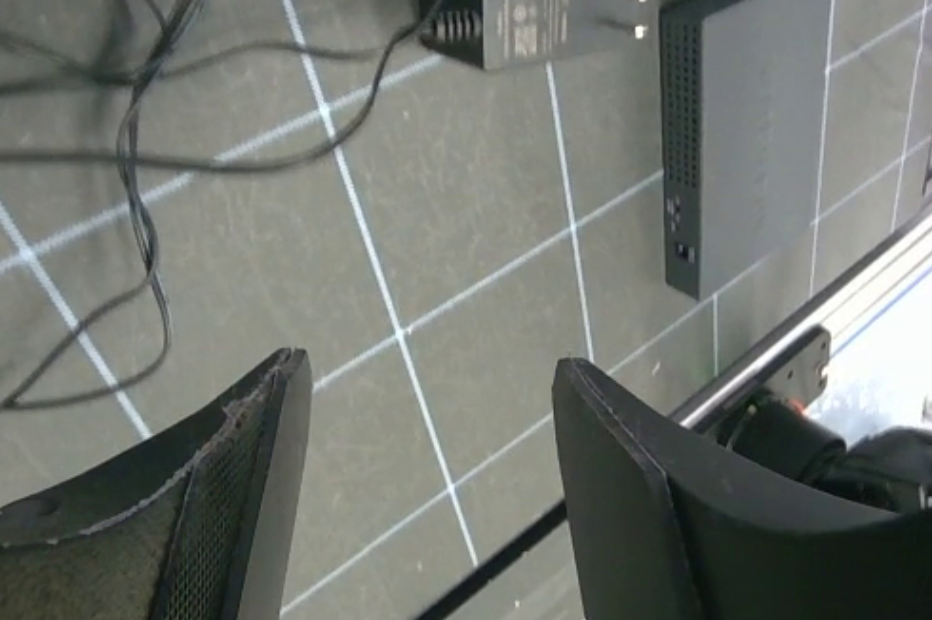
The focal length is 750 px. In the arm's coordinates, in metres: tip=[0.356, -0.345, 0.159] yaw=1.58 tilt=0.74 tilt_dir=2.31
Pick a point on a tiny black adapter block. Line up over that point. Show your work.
Tiny black adapter block: at (552, 8)
Where the gripper would land: (201, 189)
Offset right in the image ≈ 0.115 m
Offset up in the image ≈ 0.058 m
Image right, in the arm's axes = (cos(yaw), sin(yaw)) = (cos(1.58), sin(1.58)) = (-0.009, 1.000)
Image up, in the arm's axes = (-sin(yaw), cos(yaw)) = (-1.000, -0.009)
Move = offset right · image right + offset up · image up = 0.115 · (-0.009, 1.000) + 0.058 · (-1.000, -0.009) = (-0.059, 0.114) m
New position = tip + move = (0.356, -0.345) + (-0.059, 0.114) = (0.297, -0.231) m
Distance to move = √((-0.059)² + 0.114²) = 0.128 m
Lined up before moving (within 0.02 m)? 0.128 ≥ 0.02, so no
